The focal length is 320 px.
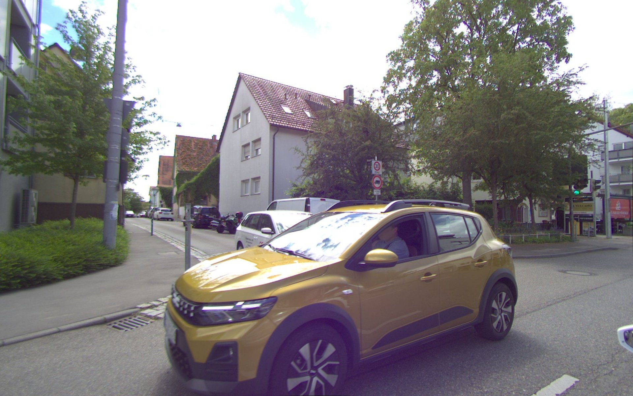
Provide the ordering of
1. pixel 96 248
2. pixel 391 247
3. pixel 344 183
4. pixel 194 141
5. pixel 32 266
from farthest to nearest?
pixel 194 141 > pixel 344 183 > pixel 96 248 > pixel 32 266 > pixel 391 247

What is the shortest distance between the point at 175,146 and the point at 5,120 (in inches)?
1497

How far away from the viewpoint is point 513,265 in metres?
3.92

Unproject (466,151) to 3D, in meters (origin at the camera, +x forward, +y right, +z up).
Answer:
(11.94, 5.42, 1.72)

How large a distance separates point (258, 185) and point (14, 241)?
54.9ft

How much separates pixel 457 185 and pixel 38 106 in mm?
26051

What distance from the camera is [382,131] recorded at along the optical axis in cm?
1651

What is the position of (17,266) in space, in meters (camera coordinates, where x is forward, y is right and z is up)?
(5.98, -5.56, -1.17)

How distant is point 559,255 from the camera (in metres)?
11.1

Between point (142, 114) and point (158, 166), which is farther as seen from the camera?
point (158, 166)

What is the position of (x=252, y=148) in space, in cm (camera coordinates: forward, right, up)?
(2490, -514, 386)

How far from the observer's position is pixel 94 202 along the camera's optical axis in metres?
16.1

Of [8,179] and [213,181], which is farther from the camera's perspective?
[213,181]

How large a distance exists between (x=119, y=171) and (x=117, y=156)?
397mm

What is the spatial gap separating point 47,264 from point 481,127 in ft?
51.3

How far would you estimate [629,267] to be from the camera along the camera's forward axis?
884cm

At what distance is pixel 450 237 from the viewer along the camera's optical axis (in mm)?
3529

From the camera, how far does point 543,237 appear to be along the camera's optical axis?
51.1 feet

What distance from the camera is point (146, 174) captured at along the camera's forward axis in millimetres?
13367

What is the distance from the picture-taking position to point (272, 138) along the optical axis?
2241 centimetres

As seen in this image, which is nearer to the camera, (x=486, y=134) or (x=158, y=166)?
(x=486, y=134)

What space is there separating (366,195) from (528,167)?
7.93 m

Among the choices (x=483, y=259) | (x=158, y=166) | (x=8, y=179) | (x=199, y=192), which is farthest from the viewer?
(x=158, y=166)
